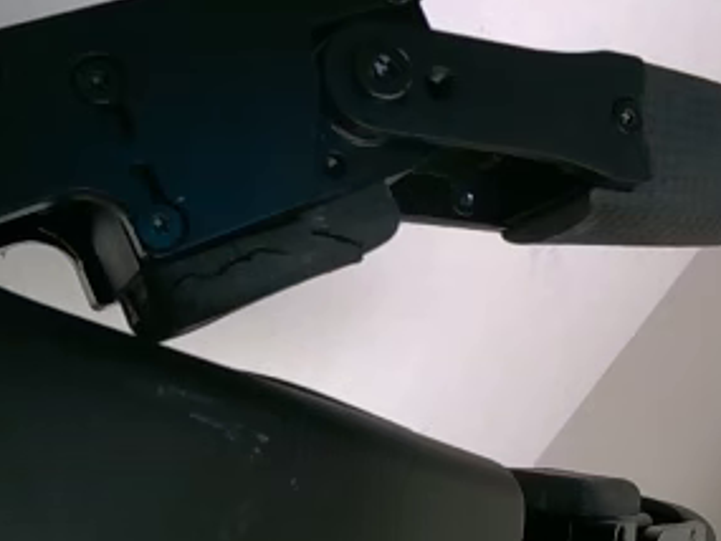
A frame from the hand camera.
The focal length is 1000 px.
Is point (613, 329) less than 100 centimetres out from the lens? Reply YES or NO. YES
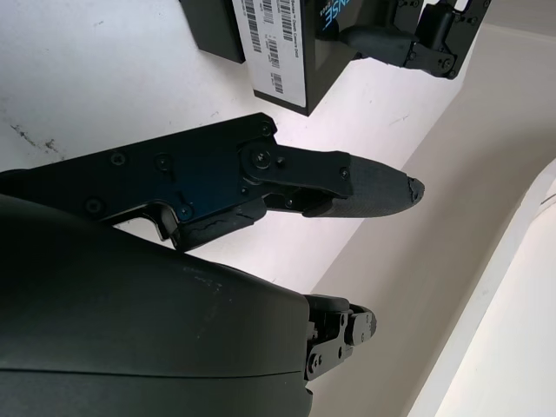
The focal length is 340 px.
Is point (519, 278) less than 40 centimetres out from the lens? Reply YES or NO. NO
